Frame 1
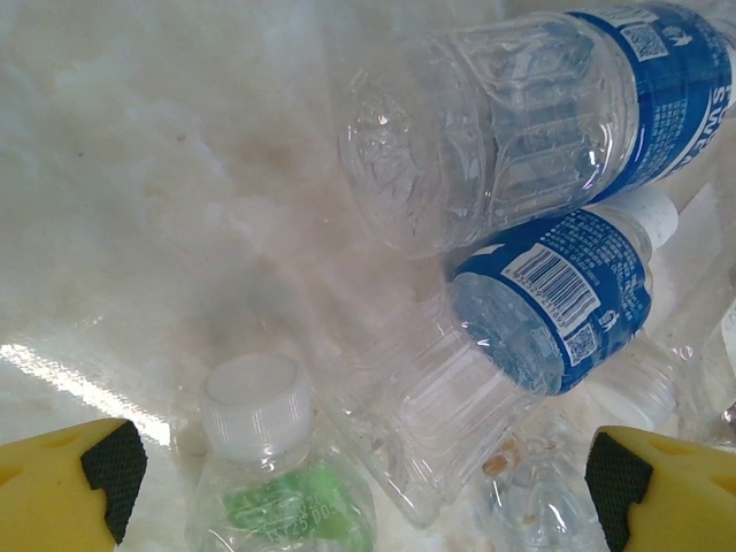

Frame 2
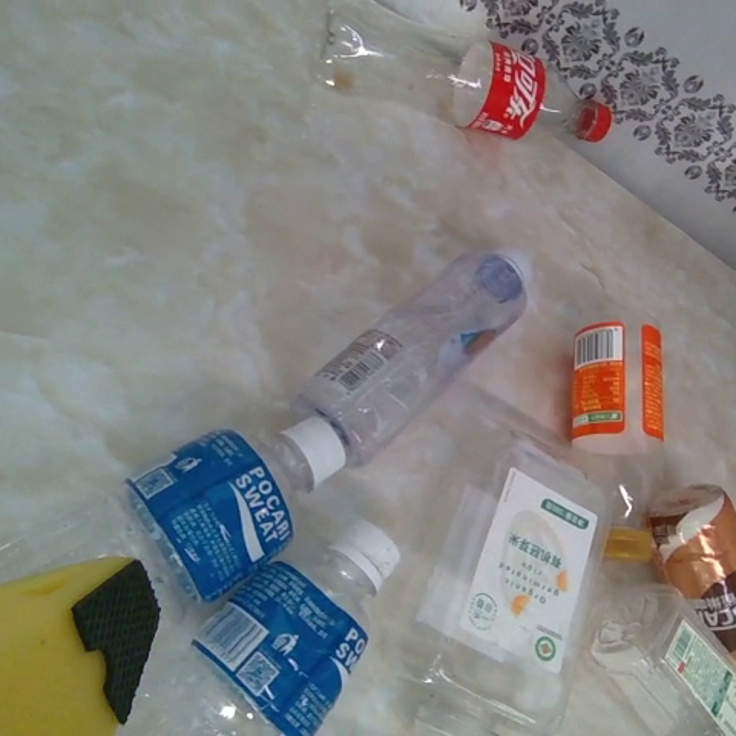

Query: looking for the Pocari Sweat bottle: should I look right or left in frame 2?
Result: left
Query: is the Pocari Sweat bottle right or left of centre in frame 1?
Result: right
